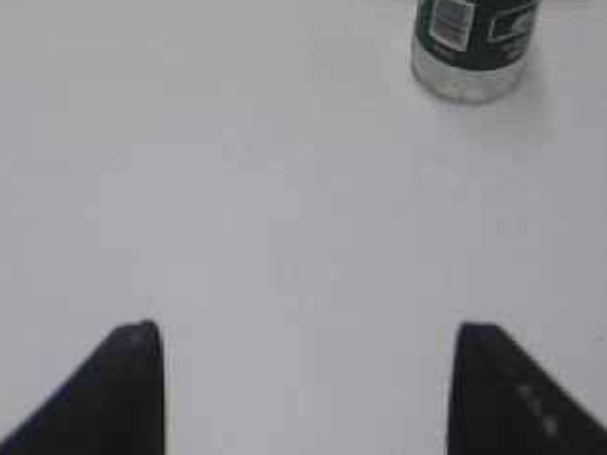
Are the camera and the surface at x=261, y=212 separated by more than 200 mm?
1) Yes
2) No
1

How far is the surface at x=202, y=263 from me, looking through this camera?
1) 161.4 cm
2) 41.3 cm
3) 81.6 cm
2

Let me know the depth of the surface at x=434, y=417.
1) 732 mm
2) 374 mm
2

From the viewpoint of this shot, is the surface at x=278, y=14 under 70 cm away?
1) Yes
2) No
1

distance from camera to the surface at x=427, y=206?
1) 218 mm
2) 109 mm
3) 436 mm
3

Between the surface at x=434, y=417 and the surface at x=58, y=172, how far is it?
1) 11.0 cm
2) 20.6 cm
2

